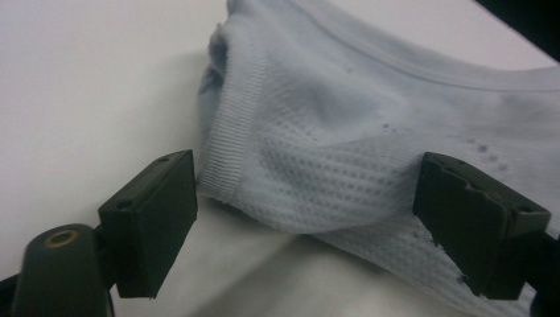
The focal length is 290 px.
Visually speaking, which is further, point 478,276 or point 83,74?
point 83,74

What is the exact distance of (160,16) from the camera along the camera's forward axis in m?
0.181

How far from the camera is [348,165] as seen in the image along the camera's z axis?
0.316 ft

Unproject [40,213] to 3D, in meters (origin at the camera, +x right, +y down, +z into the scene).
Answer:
(-0.090, 0.020, 0.106)

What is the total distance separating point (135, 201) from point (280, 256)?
75 millimetres

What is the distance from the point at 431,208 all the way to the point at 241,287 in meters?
0.076

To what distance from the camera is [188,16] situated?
0.619 feet

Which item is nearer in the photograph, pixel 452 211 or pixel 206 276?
pixel 452 211

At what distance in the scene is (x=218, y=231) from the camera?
122 millimetres

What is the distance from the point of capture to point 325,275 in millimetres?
125

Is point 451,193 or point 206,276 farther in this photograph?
point 206,276

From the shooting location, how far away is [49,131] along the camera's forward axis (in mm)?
123

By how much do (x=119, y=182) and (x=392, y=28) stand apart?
256 mm

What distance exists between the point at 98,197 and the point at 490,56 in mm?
356

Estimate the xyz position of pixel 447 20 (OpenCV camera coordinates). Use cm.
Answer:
(17.8, -14.8, 30.4)

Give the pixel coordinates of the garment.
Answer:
(344,144)

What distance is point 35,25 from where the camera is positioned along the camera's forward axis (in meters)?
0.150

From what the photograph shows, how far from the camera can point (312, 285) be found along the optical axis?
0.398 feet
